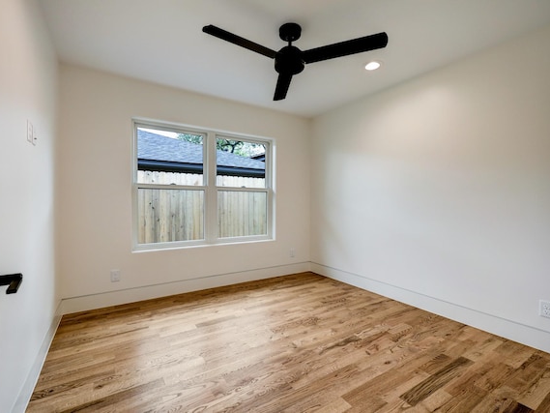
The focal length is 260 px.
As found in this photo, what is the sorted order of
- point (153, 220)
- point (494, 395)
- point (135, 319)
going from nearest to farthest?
point (494, 395) < point (135, 319) < point (153, 220)

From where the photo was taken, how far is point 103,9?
1800 millimetres

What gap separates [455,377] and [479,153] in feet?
6.00

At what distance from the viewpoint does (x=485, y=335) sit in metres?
2.29

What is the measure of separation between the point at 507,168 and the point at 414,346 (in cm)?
165

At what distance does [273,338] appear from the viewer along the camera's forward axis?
2128 millimetres

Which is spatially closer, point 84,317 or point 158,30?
point 158,30

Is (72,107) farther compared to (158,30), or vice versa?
(72,107)

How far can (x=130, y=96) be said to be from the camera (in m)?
2.75

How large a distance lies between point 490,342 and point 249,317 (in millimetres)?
2008

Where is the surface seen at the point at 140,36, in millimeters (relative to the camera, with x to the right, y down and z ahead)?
(-1104, -1392, 2079)

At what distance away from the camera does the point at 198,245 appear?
3274 mm

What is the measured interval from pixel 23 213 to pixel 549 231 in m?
3.56

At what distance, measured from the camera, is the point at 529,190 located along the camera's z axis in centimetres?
213

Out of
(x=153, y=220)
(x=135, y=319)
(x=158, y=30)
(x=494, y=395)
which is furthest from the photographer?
(x=153, y=220)

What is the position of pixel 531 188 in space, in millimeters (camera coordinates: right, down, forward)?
(2009, -144, 2126)

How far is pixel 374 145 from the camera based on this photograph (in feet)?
10.6

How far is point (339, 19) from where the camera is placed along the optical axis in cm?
196

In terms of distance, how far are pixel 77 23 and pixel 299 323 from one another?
3.06m

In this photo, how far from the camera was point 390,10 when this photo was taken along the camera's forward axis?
1867 millimetres

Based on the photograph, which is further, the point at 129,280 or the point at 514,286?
the point at 129,280

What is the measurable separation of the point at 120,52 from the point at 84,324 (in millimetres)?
2471

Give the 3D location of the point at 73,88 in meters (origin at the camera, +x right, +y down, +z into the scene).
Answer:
(-1.98, -1.16, 2.47)
